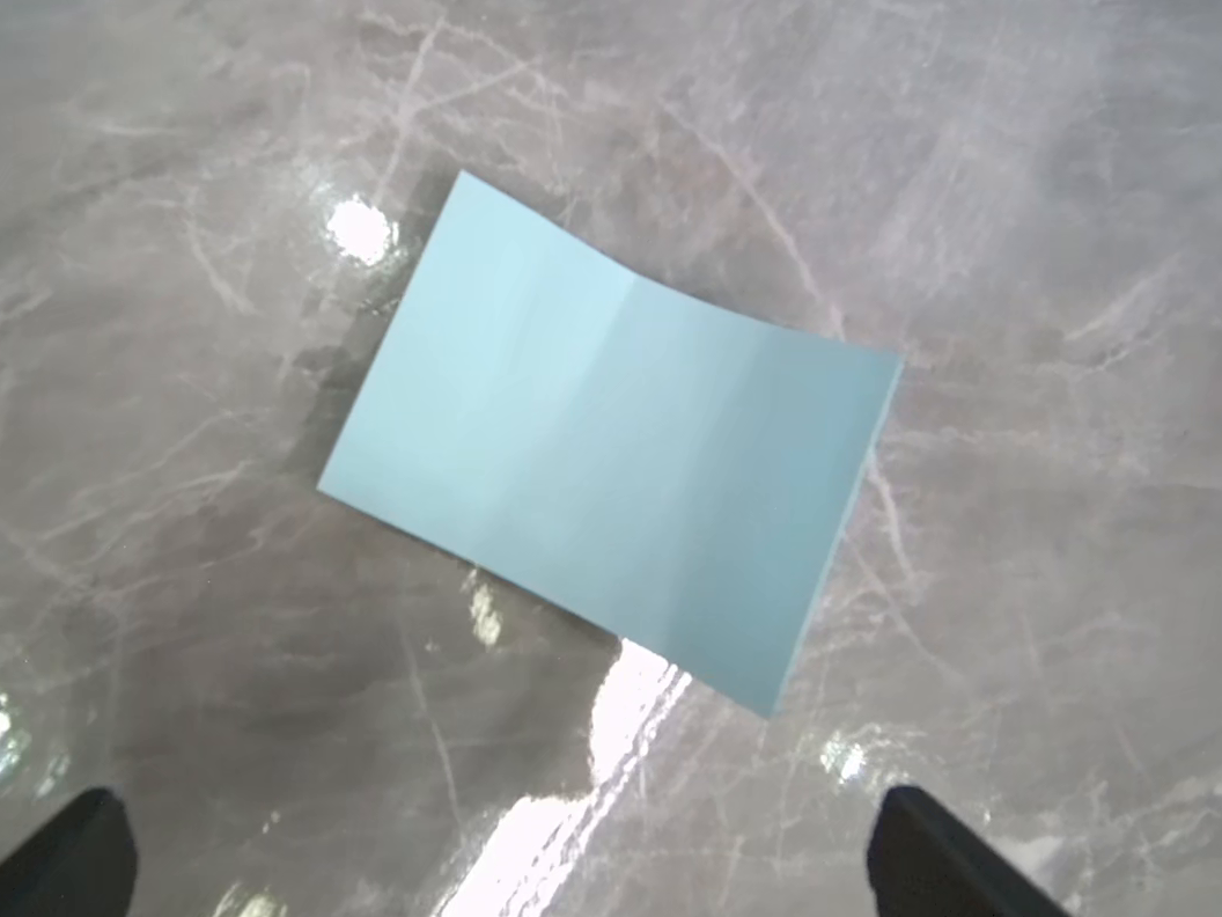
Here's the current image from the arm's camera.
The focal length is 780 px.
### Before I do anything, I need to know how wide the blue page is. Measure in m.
I'd estimate 0.052 metres.

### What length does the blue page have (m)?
About 0.074 metres, I think.

